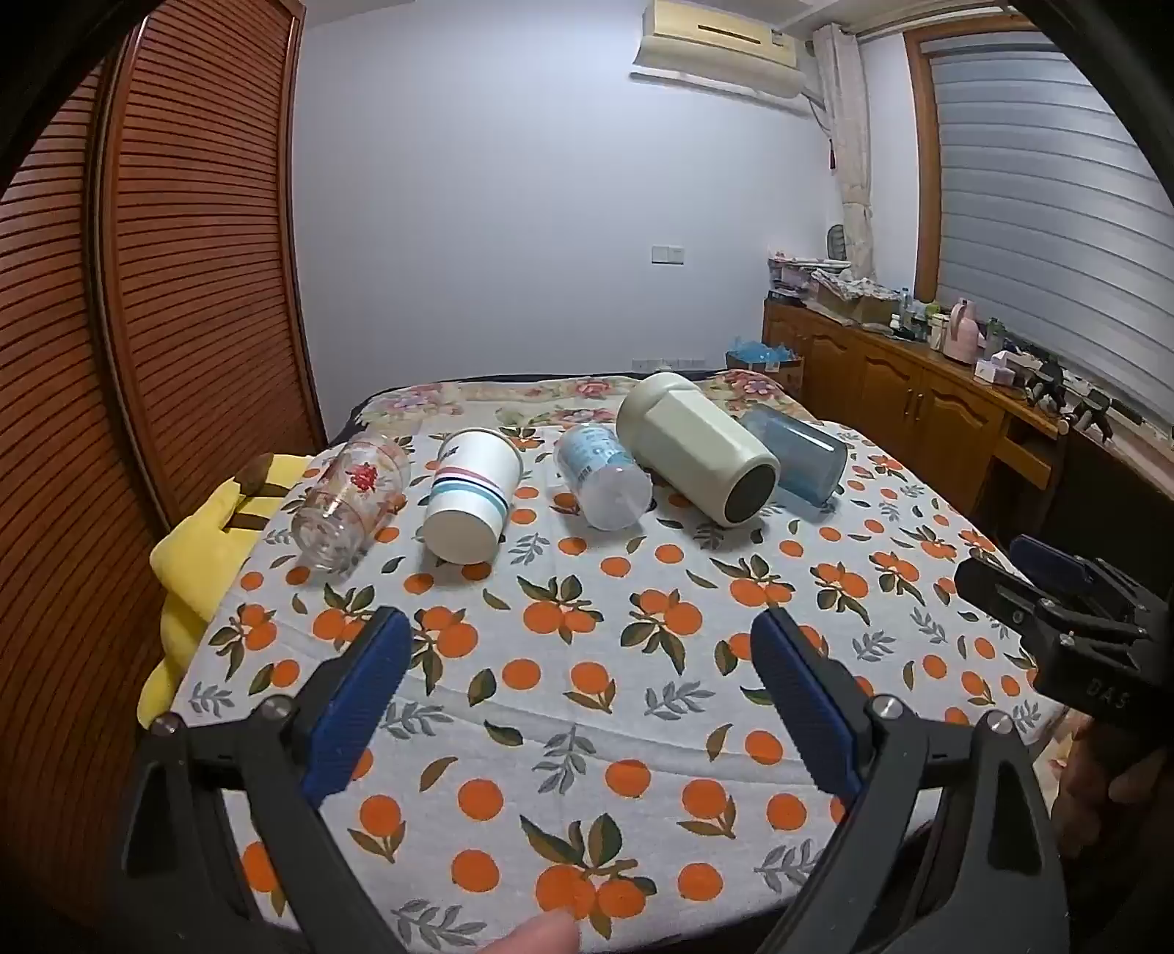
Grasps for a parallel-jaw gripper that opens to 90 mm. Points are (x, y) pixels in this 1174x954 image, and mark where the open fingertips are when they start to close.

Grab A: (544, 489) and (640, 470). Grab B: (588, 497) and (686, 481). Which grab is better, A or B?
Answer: A

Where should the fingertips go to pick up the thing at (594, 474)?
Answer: [[551, 488], [665, 493]]

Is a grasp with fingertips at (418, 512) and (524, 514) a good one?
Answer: Yes

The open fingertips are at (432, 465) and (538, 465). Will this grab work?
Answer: Yes

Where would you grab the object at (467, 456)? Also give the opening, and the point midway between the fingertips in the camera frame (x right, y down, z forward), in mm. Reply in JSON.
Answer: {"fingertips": [[424, 492], [526, 492]], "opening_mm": 78, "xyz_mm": [-78, 3, 327]}

